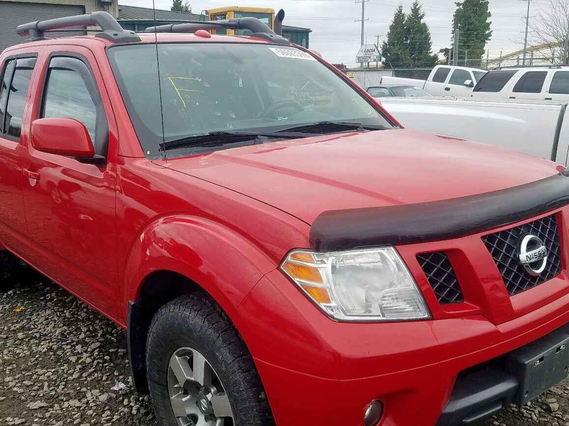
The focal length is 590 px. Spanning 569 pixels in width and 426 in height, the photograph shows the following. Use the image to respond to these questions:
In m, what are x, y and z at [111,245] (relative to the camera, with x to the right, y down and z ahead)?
(-0.77, 0.15, 2.61)

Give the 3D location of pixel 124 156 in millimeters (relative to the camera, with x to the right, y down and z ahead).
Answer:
(-684, -240, 2517)

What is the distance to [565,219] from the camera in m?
2.22

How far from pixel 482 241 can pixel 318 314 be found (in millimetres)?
594

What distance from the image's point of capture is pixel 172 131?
103 inches

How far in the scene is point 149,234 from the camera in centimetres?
227

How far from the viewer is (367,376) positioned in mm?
1648

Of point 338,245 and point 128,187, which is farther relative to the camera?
point 128,187

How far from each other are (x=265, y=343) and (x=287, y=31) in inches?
1752

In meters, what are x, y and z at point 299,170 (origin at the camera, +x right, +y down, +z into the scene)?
(0.06, -0.16, 2.21)

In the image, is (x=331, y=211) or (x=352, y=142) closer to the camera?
(x=331, y=211)

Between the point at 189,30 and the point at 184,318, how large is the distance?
2277 mm

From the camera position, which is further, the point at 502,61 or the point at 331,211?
the point at 502,61

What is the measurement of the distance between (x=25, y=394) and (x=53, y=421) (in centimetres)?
38

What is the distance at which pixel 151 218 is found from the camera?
2308mm

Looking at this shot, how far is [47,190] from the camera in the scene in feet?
10.1

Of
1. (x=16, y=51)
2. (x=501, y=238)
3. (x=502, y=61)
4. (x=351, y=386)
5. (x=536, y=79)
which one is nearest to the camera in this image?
(x=351, y=386)

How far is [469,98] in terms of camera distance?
6309mm

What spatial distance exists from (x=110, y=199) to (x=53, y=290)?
2.39 metres

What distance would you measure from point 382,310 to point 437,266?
0.78 feet

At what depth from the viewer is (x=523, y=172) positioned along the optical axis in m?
2.29

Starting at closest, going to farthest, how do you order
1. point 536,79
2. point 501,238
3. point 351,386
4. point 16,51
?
point 351,386 → point 501,238 → point 16,51 → point 536,79

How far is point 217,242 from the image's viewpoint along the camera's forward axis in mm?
1940
